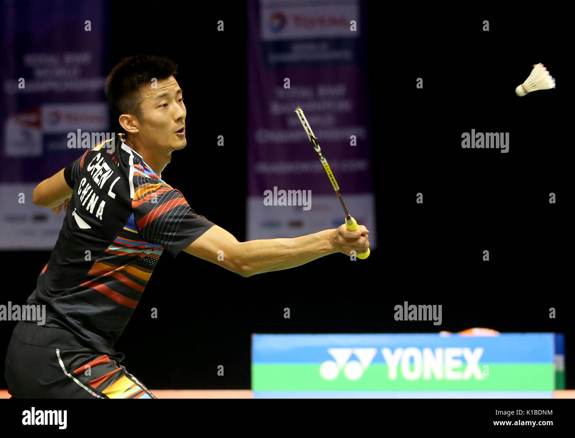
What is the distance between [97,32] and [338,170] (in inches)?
79.9

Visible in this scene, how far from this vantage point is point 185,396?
374 inches

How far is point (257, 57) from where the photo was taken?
9187mm

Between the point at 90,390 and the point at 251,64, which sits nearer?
the point at 90,390

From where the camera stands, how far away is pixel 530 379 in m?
8.59

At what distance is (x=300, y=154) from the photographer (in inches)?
360

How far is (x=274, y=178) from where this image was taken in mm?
9133

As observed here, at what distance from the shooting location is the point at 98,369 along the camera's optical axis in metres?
4.40

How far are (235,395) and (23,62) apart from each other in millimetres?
2875

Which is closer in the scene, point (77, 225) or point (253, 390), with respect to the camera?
point (77, 225)

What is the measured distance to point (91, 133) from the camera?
933 cm

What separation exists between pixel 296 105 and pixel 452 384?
2232 mm

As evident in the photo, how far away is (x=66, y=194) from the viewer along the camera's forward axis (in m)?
5.63

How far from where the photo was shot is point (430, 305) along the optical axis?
31.2 ft

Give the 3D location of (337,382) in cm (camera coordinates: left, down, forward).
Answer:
(-33, 109, 868)

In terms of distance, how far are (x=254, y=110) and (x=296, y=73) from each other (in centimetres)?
40

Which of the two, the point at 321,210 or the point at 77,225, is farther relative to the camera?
the point at 321,210

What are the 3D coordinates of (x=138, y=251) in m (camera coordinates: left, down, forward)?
(0.52, 0.11, 4.54)

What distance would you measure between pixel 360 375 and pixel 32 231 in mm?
2587

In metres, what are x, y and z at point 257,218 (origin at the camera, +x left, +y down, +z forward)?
(0.21, -0.01, 9.13)

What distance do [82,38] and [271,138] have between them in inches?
62.4
